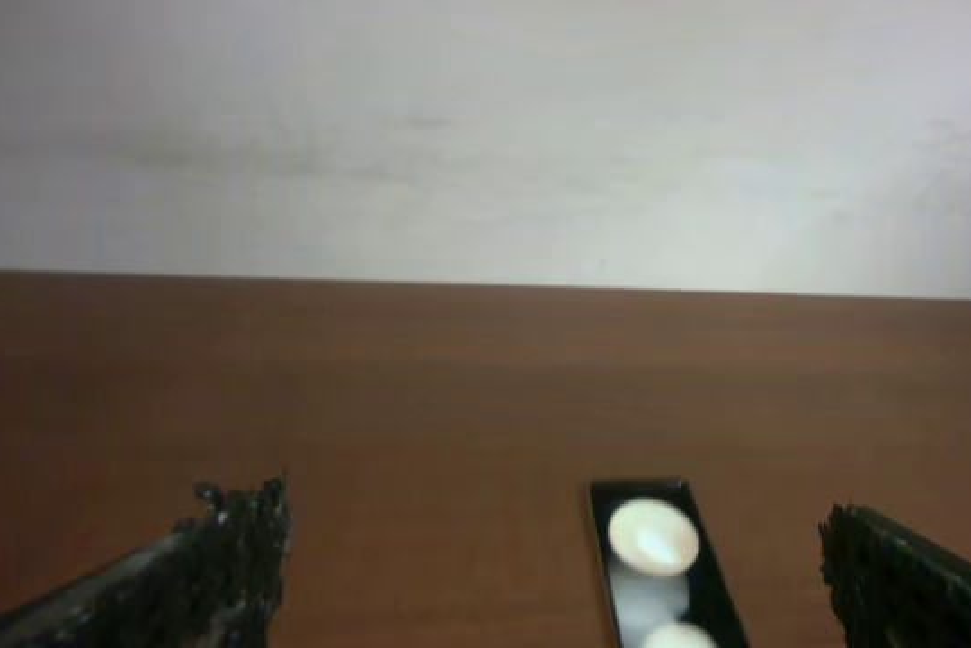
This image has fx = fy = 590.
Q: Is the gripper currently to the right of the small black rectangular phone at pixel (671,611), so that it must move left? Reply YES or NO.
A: NO.
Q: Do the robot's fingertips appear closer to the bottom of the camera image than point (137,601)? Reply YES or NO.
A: NO.
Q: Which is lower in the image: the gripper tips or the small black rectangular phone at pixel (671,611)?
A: The small black rectangular phone at pixel (671,611).
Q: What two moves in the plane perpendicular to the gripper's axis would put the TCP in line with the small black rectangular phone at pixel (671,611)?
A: 58 mm right, 213 mm down.
